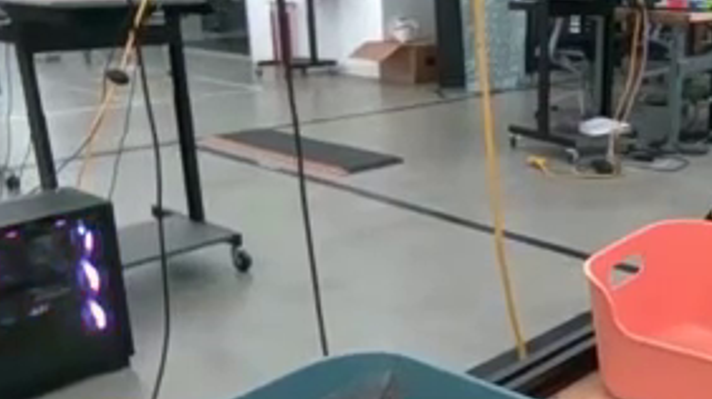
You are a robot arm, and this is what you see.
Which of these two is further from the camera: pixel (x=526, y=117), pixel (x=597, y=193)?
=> Pixel (x=526, y=117)
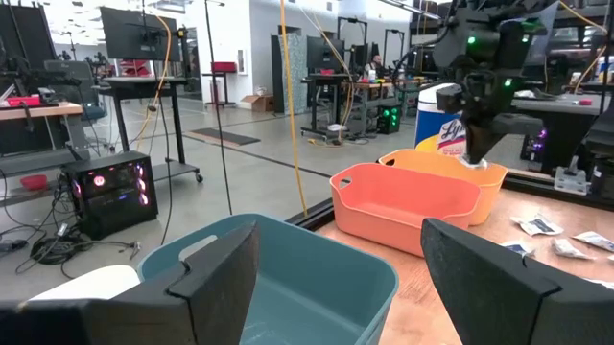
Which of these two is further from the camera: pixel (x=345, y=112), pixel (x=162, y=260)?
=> Pixel (x=345, y=112)
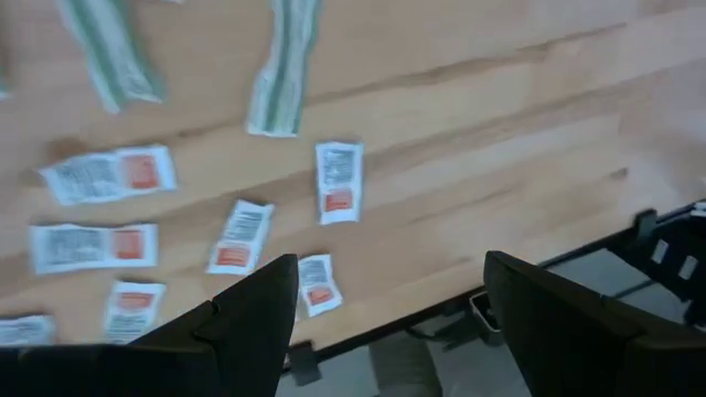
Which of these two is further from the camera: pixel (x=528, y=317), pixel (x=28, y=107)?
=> Pixel (x=28, y=107)
